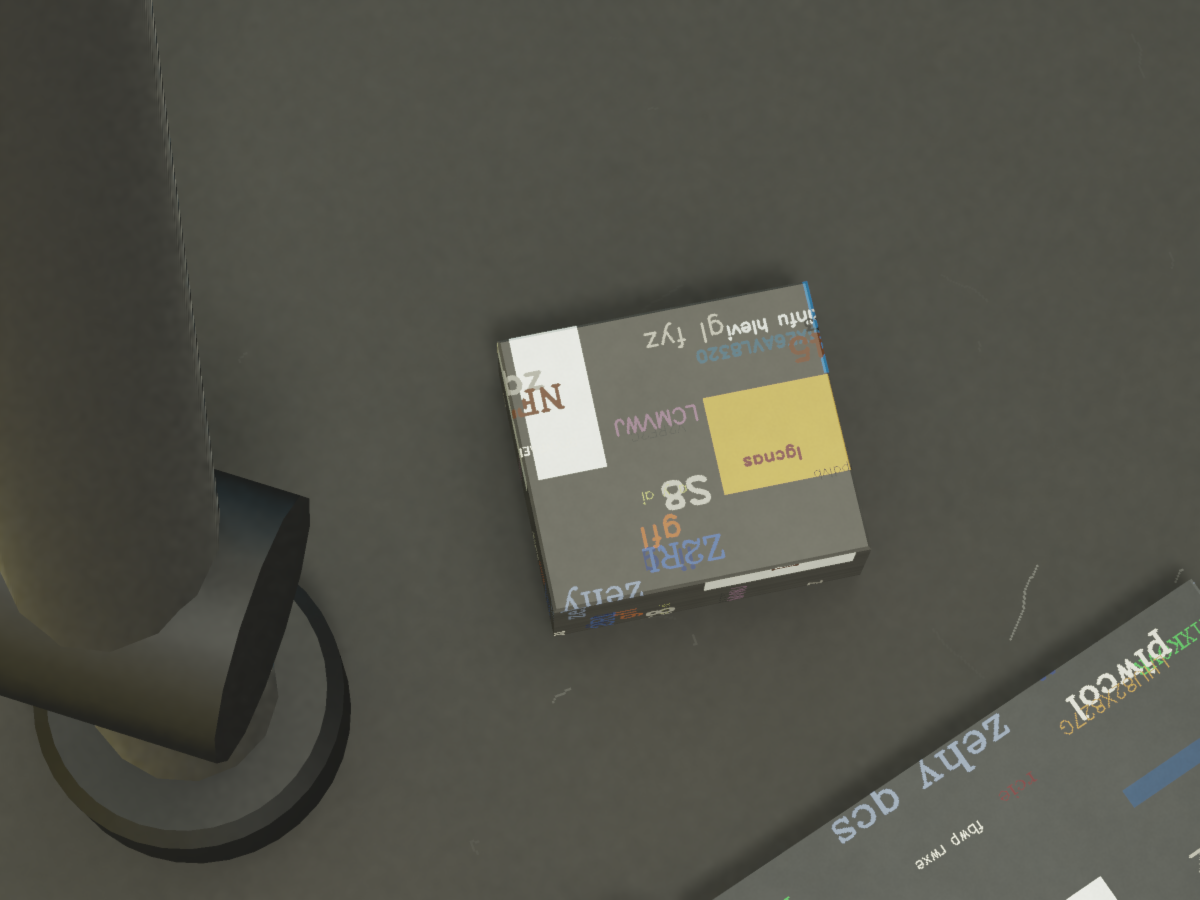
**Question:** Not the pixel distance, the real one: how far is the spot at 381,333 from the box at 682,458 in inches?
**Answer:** Approximately 3.8 inches

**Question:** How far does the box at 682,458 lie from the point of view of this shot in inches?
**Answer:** Approximately 29.9 inches

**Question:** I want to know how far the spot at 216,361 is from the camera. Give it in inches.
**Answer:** Approximately 31.4 inches

